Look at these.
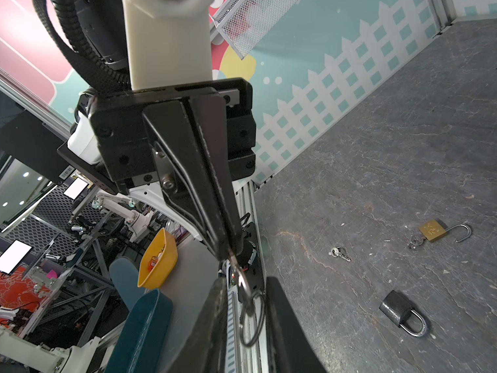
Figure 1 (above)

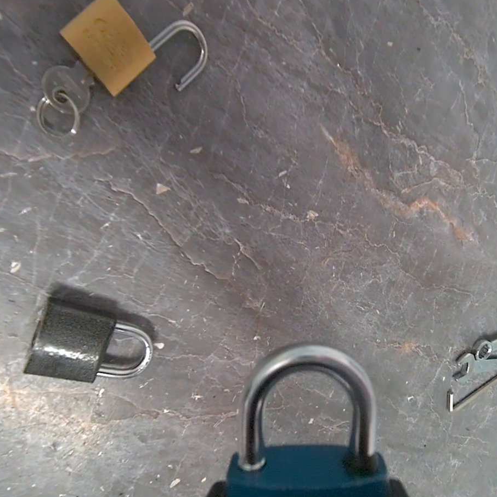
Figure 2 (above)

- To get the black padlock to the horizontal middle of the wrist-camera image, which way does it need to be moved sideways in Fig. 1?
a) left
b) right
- a
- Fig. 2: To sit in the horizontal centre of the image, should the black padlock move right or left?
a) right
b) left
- a
